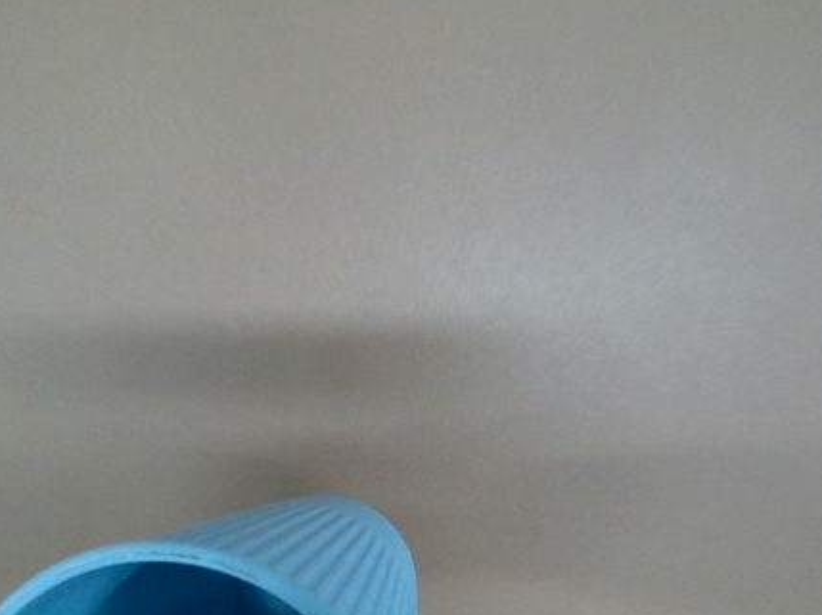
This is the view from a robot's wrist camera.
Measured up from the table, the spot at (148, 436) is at 0.0 cm.
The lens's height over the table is 31.7 cm.
